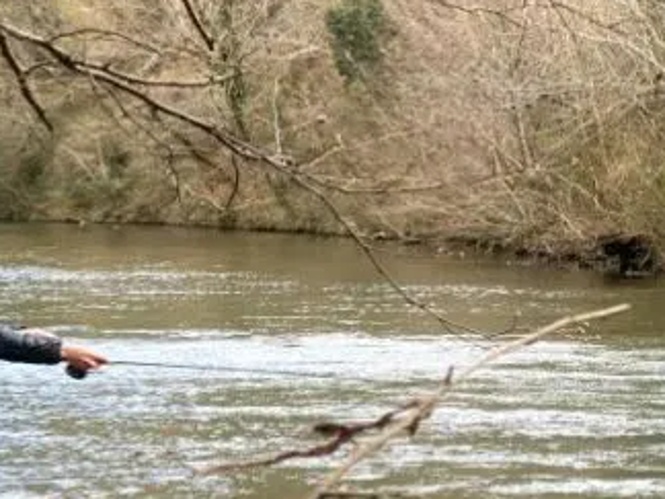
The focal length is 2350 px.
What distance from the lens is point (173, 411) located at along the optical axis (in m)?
15.9

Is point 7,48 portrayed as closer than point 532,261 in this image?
Yes

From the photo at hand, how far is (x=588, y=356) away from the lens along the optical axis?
19231 mm

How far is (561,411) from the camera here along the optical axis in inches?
615

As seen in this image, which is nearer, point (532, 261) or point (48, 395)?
point (48, 395)

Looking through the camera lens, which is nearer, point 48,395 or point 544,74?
point 48,395

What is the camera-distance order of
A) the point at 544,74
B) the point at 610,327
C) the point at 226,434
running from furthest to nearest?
the point at 544,74 → the point at 610,327 → the point at 226,434

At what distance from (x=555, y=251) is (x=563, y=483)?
20035 mm

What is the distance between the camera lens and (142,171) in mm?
47188

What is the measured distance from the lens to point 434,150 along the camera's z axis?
3523cm

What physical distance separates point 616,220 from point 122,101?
28296mm

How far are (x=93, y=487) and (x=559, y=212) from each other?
65.2 ft

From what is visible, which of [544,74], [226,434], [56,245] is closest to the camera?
[226,434]

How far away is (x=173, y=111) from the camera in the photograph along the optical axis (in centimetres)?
248

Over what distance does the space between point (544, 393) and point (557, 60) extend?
48.9 feet

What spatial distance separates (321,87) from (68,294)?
1556cm

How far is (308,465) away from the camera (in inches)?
542

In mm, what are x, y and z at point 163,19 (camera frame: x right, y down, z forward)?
(-3168, -4325, 44603)

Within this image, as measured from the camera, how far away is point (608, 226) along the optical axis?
3142 cm

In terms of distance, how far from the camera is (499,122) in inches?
1321

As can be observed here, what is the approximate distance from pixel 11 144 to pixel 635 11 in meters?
25.3

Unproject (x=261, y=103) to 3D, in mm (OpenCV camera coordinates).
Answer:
(-1244, -2576, 41802)

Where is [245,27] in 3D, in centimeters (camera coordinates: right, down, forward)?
(-151, -385, 4105)
